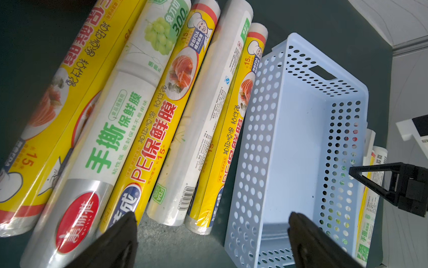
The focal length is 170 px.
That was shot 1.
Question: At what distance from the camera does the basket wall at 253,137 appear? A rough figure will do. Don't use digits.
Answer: Two hundred eighty-two millimetres

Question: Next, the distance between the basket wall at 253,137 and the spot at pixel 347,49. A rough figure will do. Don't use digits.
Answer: Four hundred thirty-one millimetres

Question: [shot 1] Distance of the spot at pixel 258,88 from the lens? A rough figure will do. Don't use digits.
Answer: Two hundred ninety-six millimetres

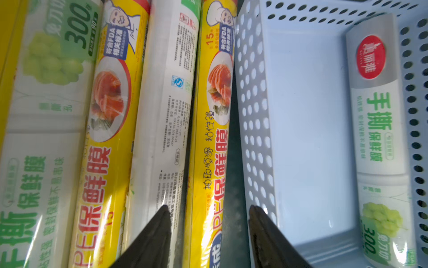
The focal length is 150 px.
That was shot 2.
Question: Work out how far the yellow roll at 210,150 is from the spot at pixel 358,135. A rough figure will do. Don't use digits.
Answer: Two hundred thirteen millimetres

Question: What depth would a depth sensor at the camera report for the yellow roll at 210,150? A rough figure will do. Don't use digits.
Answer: One hundred forty millimetres

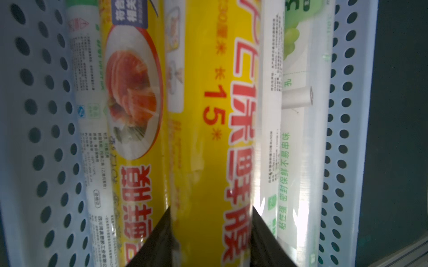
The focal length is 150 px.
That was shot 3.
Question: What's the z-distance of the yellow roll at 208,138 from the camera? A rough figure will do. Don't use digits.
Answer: Sixty-one millimetres

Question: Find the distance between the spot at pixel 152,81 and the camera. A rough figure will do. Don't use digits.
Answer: Eighty-eight millimetres

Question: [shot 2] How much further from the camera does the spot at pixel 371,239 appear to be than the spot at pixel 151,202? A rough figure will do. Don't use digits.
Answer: Seventy-four millimetres

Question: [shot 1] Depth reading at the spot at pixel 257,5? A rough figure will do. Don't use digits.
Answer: Three hundred fourteen millimetres

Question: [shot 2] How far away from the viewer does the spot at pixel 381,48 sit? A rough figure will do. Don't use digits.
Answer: One hundred eighty-four millimetres

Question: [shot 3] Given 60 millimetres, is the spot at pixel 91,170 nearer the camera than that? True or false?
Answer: False

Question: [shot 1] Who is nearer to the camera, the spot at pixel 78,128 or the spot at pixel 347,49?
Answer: The spot at pixel 78,128

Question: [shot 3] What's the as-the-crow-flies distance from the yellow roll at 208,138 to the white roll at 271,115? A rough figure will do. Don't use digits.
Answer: Fifty-eight millimetres

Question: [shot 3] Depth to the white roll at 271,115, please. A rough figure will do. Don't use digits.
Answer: One hundred millimetres

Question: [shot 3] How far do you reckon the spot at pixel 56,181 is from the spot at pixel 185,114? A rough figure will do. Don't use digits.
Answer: One hundred two millimetres

